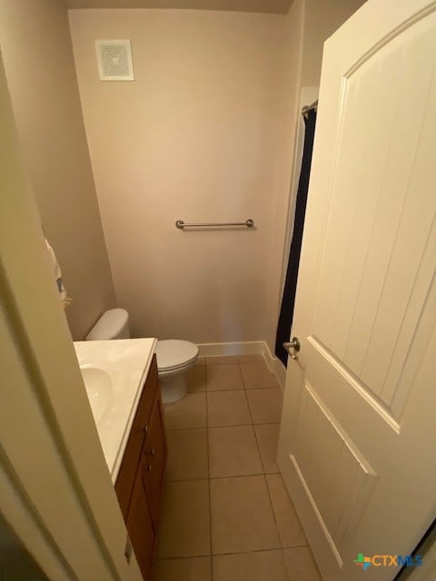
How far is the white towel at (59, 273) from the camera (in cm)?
95.0
